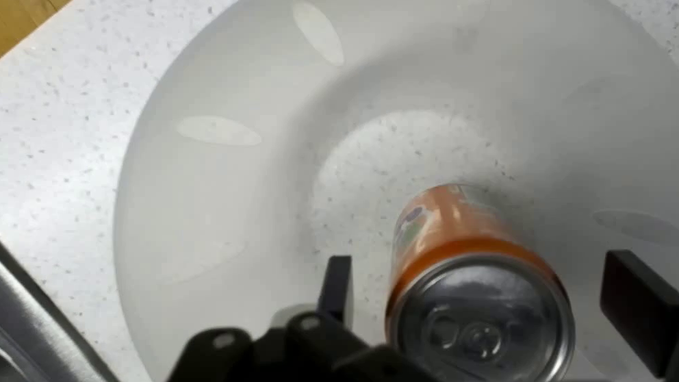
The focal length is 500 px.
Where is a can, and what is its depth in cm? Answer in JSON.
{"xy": [479, 321], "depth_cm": 15.0}
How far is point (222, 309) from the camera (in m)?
0.209
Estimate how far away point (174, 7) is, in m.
0.232
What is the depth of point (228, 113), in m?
0.183
